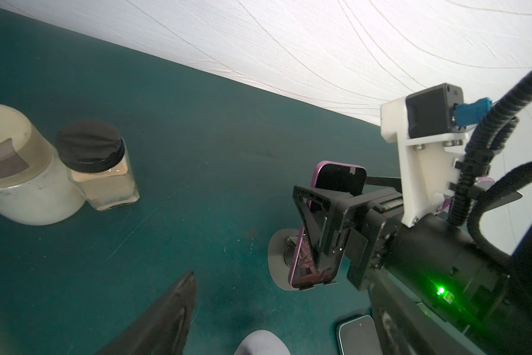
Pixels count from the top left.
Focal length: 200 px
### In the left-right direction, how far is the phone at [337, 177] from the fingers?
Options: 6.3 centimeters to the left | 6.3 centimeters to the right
6.3 centimeters to the right

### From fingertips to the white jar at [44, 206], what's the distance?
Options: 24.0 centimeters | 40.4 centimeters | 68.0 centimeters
24.0 centimeters

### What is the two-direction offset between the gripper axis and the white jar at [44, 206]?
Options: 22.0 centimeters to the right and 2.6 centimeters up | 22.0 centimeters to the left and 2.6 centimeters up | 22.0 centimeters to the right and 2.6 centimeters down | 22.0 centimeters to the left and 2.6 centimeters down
22.0 centimeters to the left and 2.6 centimeters down

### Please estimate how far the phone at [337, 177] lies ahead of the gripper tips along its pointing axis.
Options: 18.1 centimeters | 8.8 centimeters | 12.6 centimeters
12.6 centimeters

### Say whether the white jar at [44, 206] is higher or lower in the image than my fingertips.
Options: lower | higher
higher

